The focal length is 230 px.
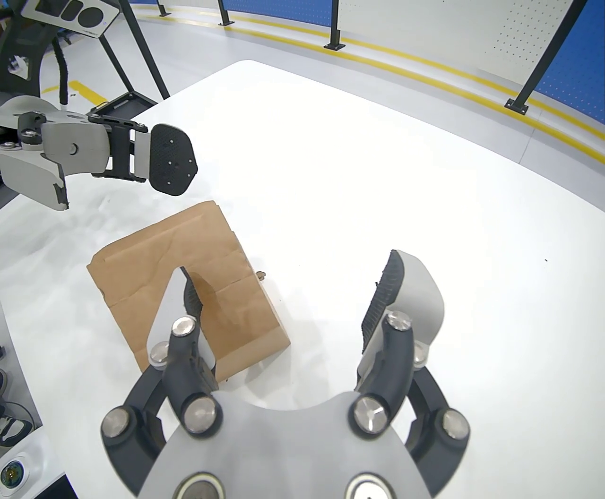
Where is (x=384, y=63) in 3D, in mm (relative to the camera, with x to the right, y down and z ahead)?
(690, -1412, 1571)

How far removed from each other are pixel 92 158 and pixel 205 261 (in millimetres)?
144

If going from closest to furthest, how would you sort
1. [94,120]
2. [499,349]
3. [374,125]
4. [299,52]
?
[94,120] → [499,349] → [374,125] → [299,52]

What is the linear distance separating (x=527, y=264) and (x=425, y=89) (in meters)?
1.790

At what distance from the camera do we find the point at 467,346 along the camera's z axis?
0.202 m

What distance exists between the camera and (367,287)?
0.770ft

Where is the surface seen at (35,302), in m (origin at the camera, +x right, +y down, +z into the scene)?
(-0.298, 0.055, 0.253)

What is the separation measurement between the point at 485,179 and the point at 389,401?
0.351 m

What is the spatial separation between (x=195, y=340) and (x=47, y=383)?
0.261m

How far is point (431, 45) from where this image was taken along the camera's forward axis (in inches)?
55.28

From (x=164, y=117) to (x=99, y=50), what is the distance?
10.653ft

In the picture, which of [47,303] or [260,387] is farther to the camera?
[47,303]

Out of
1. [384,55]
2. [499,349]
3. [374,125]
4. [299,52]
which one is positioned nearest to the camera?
[499,349]

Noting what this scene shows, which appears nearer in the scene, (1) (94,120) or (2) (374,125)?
(1) (94,120)

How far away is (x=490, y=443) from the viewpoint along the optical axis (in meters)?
0.167

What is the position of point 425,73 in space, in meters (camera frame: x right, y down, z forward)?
(0.947, -1.287, 1.490)

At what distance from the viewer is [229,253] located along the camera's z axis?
0.135 m

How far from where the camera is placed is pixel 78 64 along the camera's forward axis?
6.888ft

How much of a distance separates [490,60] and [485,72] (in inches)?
5.41

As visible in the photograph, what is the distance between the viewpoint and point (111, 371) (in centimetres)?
21.4

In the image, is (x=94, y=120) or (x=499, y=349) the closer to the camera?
(x=94, y=120)

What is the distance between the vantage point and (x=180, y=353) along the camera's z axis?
0.076m

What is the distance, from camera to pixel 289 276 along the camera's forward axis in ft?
0.807
